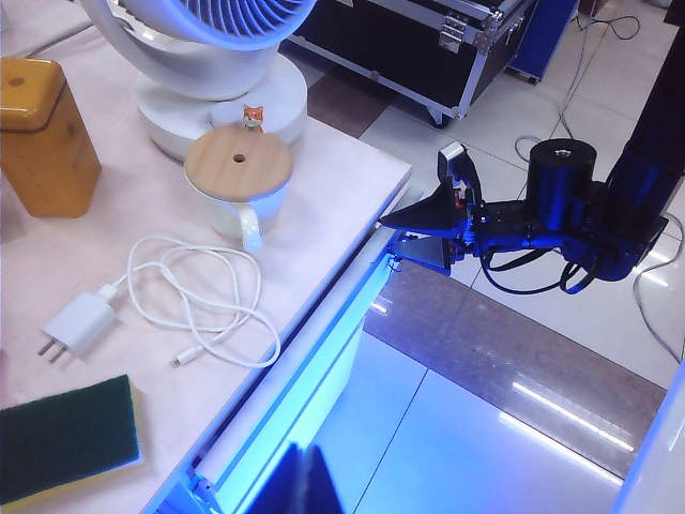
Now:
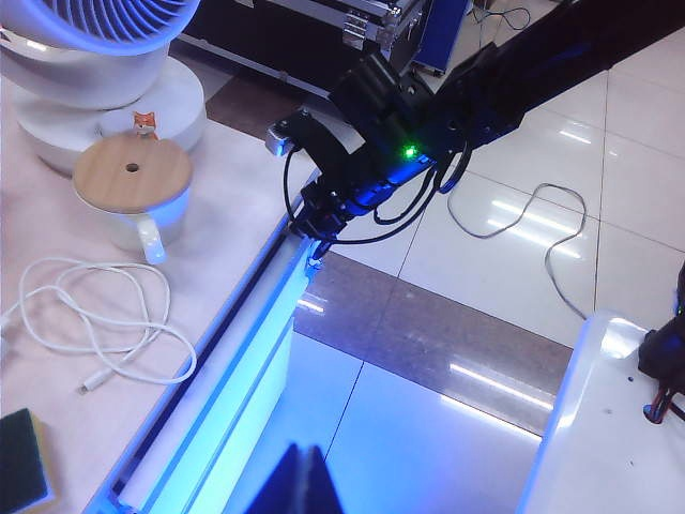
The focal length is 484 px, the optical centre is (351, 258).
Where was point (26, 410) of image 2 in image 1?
[125, 376]
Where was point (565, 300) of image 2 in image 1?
[652, 331]
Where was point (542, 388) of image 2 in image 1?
[616, 422]
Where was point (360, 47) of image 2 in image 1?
[455, 50]
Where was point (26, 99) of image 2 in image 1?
[147, 85]
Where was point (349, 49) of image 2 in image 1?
[444, 52]
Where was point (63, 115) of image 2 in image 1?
[179, 103]
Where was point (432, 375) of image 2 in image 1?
[499, 392]
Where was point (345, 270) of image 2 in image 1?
[417, 274]
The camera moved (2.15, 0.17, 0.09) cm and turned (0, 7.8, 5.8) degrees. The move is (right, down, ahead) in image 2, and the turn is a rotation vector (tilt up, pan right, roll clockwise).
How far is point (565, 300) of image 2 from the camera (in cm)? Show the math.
Match in image 1: (652, 331)
Lens distortion: small
With the camera's turn undone = (652, 331) rotated by (0, -7.8, -5.8) degrees = (573, 300)
Disparity in x = 573 - 565 = 8 px, too small to triangulate
Depth ≈ 153.8 cm
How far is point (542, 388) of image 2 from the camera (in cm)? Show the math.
Match in image 1: (616, 422)
Lens distortion: small
With the camera's turn undone = (616, 422) rotated by (0, -7.8, -5.8) degrees = (550, 389)
Disparity in x = 550 - 542 = 8 px, too small to triangulate
Depth ≈ 132.5 cm
